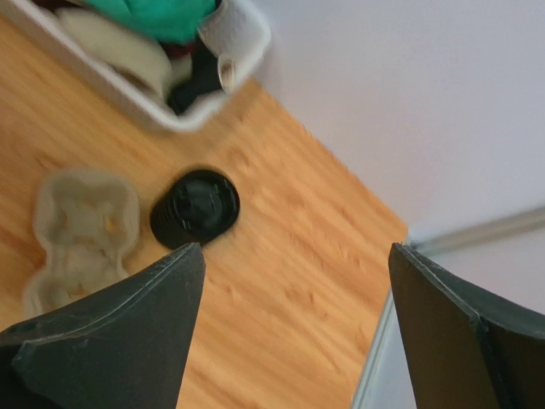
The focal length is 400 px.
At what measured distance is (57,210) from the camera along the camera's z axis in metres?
0.476

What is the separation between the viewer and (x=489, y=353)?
6.8 cm

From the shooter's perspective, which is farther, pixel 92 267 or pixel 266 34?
pixel 266 34

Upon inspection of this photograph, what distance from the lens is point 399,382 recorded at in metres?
0.627

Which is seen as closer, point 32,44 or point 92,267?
point 92,267

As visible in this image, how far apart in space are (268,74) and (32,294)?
47.4 centimetres

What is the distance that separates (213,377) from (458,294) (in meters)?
0.480

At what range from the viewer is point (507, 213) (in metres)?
0.662

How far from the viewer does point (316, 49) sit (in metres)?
0.607

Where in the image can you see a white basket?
(125, 101)

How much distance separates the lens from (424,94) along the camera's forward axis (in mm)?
577

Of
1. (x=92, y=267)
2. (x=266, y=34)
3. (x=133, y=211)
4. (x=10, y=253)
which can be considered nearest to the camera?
(x=10, y=253)

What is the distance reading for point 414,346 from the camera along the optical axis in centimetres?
11.4

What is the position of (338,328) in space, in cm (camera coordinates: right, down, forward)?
(10.7, 20.1, 63.6)

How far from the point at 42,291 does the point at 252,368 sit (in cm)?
27.4

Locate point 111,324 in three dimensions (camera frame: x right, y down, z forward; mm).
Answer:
(-31, 23, 80)

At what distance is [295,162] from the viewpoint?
0.696 m

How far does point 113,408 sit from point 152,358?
1.9 centimetres
